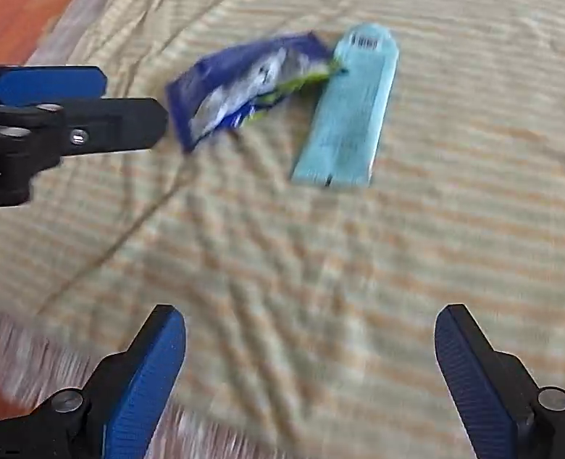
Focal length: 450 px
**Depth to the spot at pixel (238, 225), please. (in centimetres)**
21 cm

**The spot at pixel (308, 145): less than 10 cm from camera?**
no

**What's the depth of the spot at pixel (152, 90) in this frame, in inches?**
11 in

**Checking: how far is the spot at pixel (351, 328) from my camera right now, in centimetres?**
17 cm

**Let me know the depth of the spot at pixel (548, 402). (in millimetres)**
67 mm

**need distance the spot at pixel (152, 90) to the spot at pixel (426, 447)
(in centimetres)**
25 cm

